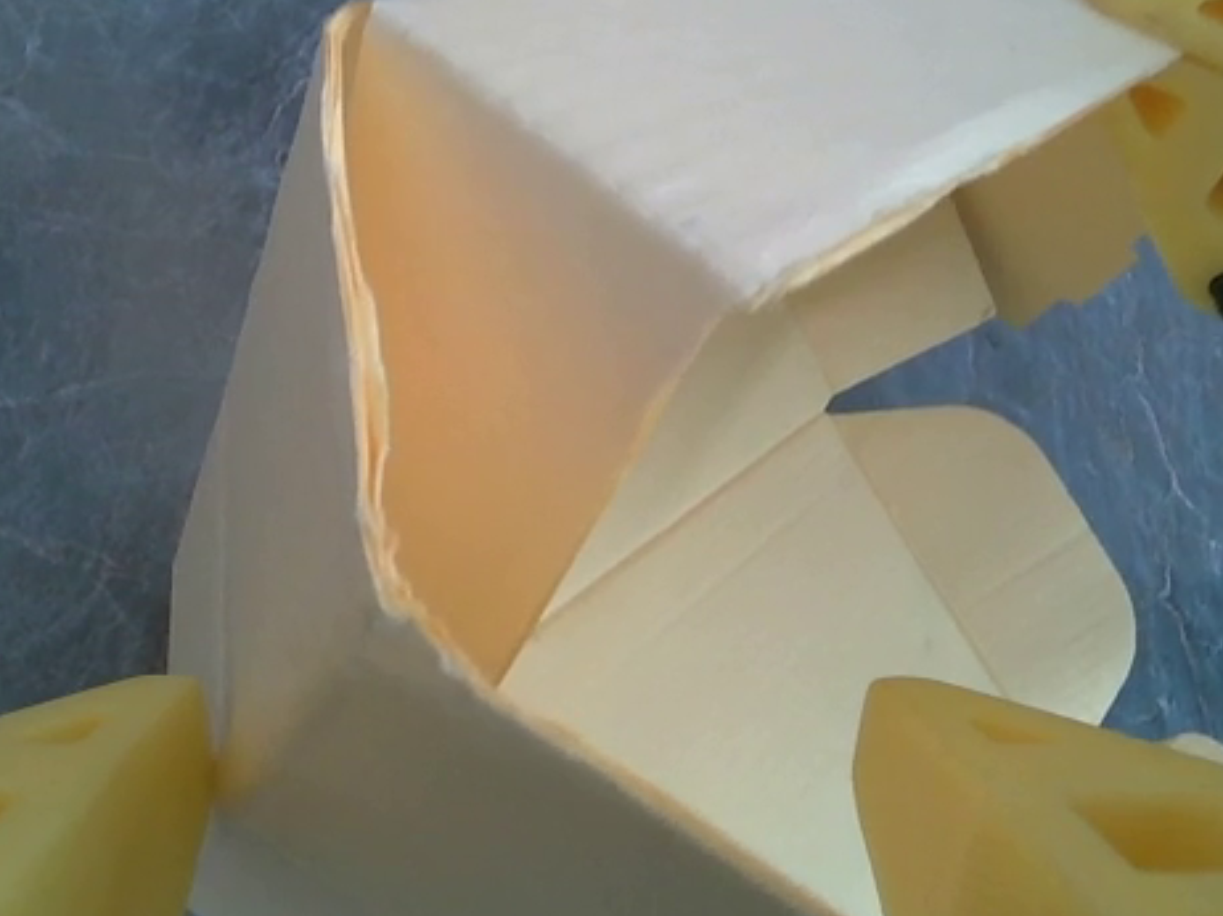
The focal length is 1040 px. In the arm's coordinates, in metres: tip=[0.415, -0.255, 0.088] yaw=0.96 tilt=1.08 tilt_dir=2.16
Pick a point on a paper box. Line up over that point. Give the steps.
Paper box: at (604, 311)
Going straight down, the gripper lands at: (254, 797)
Gap right in the image: about -0.014 m (measured parallel to the ground, though from here the point appears right of the landing spot)
Gap up in the image: about 0.023 m
Image right, in the arm's axes = (cos(yaw), sin(yaw)) = (cos(0.96), sin(0.96)) = (0.574, 0.819)
Image up, in the arm's axes = (-sin(yaw), cos(yaw)) = (-0.819, 0.574)
Move = gap right * image right + gap up * image up = -0.014 * (0.574, 0.819) + 0.023 * (-0.819, 0.574) = (-0.027, 0.002) m
Goal = tip + move = (0.415, -0.255) + (-0.027, 0.002) = (0.388, -0.253) m
Distance to move = sqrt((-0.027)^2 + 0.002^2) = 0.027 m
Lined up before moving (within 0.02 m)? 0.027 >= 0.02, so no
